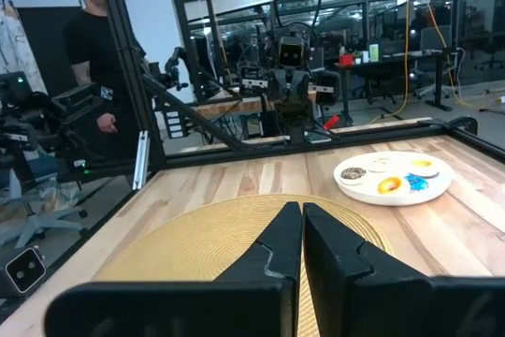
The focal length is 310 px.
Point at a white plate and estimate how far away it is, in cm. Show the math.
Location: (363, 192)
Edge pixels: (334, 178), (452, 178)
Size in the image = 452 - 334 = 118 px
Actual size ≈ 18.9 cm
Distance from the camera = focal length * actual size / size in the image = 310 * 18.9 / 118 = 49.7 cm
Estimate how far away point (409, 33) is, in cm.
449.2
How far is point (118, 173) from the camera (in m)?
0.801
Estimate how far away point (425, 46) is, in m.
4.551
